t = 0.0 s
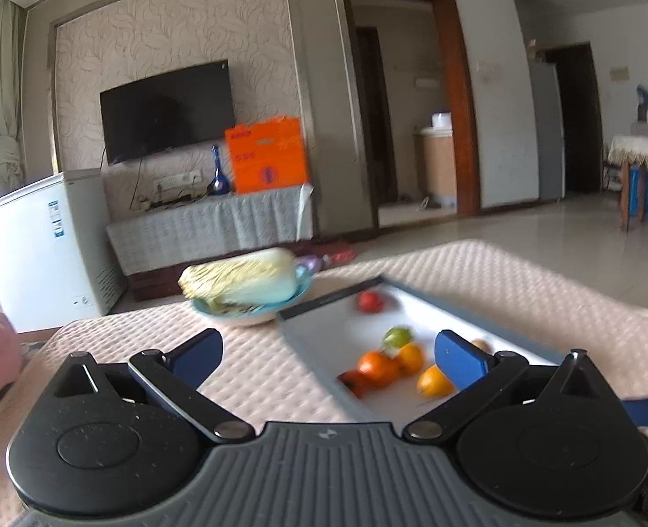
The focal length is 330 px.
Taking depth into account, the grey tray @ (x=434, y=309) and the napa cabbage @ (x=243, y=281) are 0.28 metres apart.
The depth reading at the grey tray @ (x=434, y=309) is 0.39 metres.
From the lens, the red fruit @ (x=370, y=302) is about 0.45 metres away.
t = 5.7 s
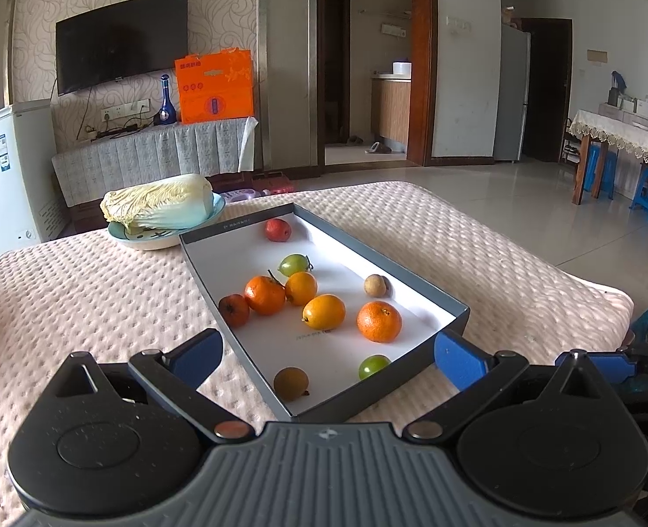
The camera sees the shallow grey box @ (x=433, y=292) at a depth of 0.29 metres.
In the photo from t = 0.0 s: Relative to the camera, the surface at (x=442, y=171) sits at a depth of 3.07 metres.
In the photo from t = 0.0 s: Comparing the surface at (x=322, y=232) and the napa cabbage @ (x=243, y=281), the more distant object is the surface at (x=322, y=232).
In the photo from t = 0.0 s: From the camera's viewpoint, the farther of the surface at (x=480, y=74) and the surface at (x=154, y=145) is the surface at (x=480, y=74).
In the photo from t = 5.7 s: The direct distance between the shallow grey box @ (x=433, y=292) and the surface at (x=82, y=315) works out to 0.39 metres.
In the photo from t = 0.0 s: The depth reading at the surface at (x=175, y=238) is 1.71 metres.
